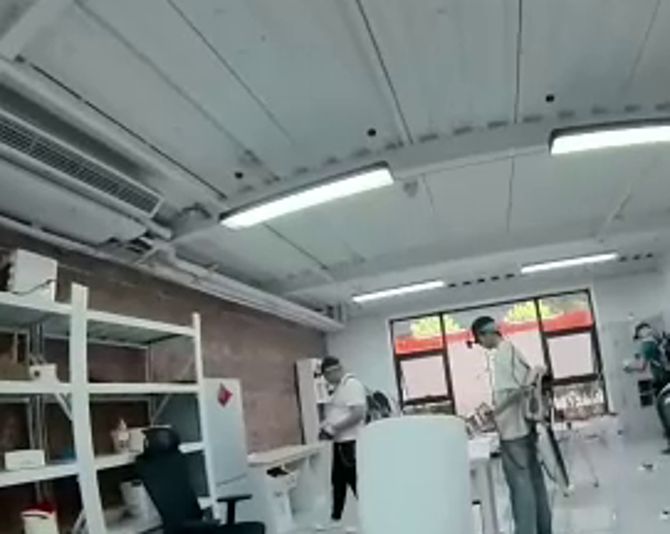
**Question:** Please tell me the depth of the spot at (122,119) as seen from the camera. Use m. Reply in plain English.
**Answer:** Looking through the camera, the spot at (122,119) is about 2.15 m away.

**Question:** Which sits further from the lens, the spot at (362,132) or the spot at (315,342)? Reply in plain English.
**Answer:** Of the spot at (315,342) and the spot at (362,132), the one farther from the camera is the spot at (315,342).

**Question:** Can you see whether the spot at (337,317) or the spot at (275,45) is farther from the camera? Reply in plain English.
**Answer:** Comparing the spot at (337,317) with the spot at (275,45), the object at greater depth is the spot at (337,317).

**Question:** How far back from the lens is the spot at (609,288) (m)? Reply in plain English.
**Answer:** Judging by eye, the spot at (609,288) is 4.35 m from the camera.

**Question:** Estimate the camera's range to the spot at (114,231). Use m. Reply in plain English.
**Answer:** In camera coordinates, the spot at (114,231) has a depth of 2.65 m.

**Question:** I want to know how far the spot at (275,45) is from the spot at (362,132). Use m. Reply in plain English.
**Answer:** The straight-line distance between the spot at (275,45) and the spot at (362,132) is 0.81 m.

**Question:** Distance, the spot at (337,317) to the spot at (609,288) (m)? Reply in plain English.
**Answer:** The distance from the spot at (337,317) to the spot at (609,288) is 3.96 m.

